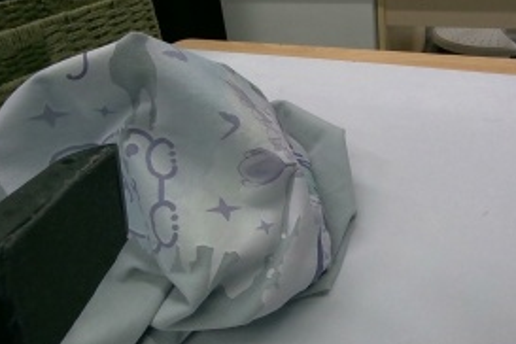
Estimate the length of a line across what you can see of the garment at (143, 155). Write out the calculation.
Actual size ~ 14.2 cm
Edge pixels: (100, 47), (213, 329)
Size in the image = sqrt((213 - 100)**2 + (329 - 47)**2) = 304 px
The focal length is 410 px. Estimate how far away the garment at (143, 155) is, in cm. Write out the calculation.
Distance from the camera = focal length * actual size / size in the image = 410 * 14.2 / 304 = 19.2 cm
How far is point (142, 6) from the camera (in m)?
0.507
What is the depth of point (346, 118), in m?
0.389
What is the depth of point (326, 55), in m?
0.565
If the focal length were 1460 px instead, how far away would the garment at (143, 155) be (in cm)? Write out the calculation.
Distance from the camera = focal length * actual size / size in the image = 1460 * 14.2 / 304 = 68.2 cm
